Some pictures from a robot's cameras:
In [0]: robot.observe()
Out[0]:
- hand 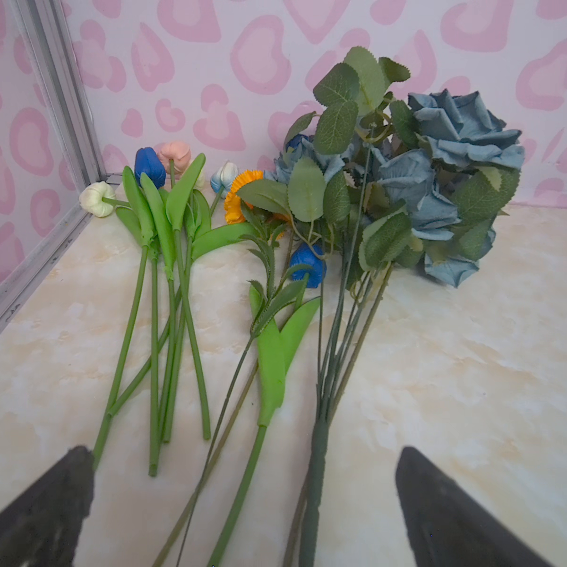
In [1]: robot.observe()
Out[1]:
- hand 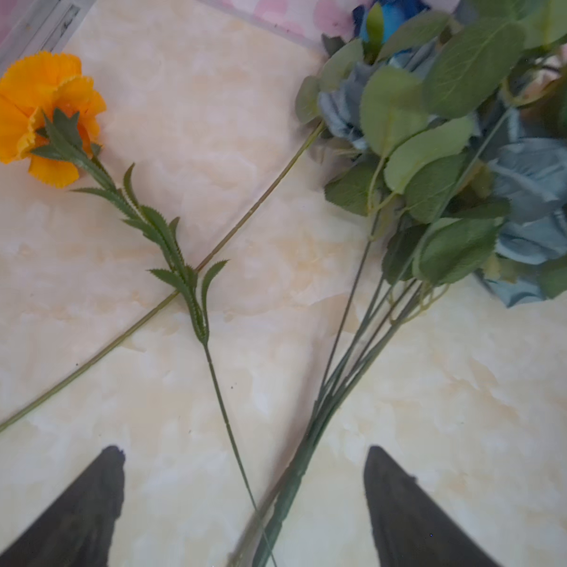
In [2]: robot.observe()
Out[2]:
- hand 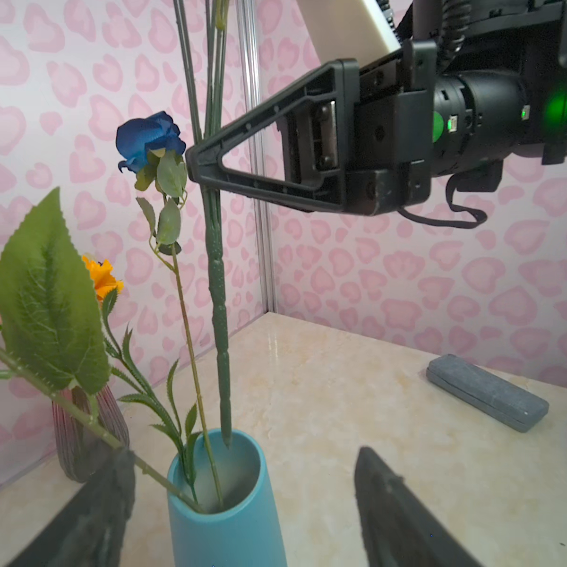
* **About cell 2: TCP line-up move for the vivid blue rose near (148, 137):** left 8.5 centimeters, up 6.8 centimeters
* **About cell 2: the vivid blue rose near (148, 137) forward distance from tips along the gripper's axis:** 27.1 centimeters
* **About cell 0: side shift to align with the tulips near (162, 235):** left 7.0 centimeters
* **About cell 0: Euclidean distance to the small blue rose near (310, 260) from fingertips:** 19.9 centimeters
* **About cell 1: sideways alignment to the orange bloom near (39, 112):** left 10.7 centimeters
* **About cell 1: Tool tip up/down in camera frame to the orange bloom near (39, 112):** up
